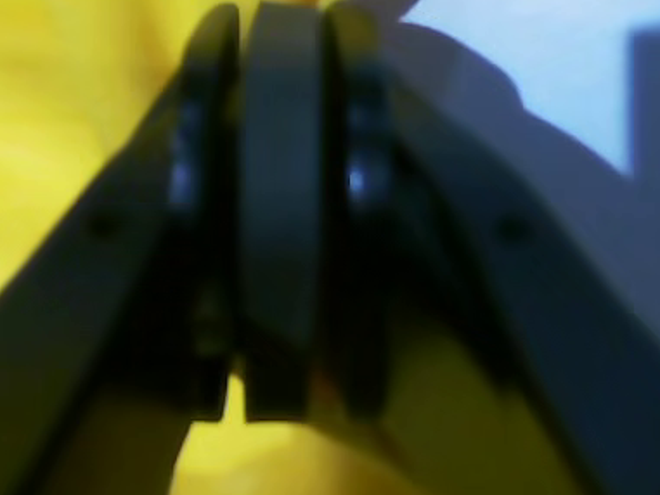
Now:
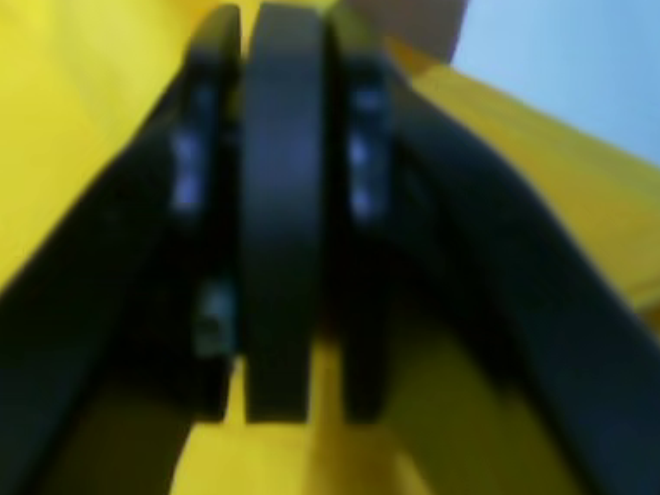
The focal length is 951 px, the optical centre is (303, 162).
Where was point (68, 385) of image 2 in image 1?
on the gripper
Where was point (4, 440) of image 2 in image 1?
on the gripper
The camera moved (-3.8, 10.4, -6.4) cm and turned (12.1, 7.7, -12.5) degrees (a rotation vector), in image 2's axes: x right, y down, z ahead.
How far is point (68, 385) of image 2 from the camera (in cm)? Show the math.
Match in image 1: it moves with the camera, so can't triangulate
Estimated depth ~ 6.7 cm
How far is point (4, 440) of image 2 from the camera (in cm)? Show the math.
Match in image 1: it moves with the camera, so can't triangulate
Estimated depth ~ 6.2 cm
